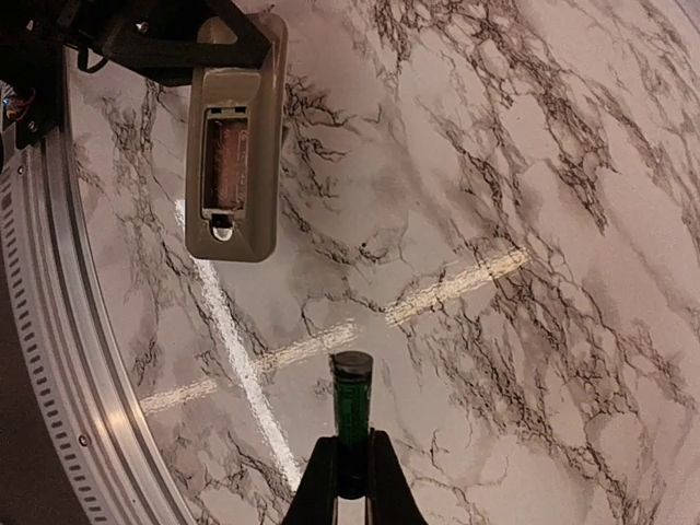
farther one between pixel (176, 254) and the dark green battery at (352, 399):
pixel (176, 254)
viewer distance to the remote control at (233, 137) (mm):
179
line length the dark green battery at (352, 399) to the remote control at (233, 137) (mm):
145
